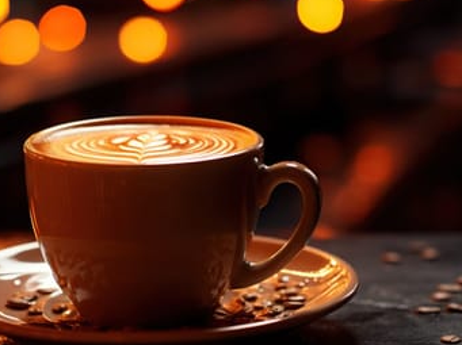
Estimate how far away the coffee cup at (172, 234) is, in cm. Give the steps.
Edge pixels: (30, 214), (320, 214)
Actual size ≈ 10.4 cm
Size in pixels = 320 - 30 = 290 px
Focal length ≈ 1790 px
Depth = focal length × actual size / size in pixels = 1790 × 10.4 / 290 = 64.2 cm
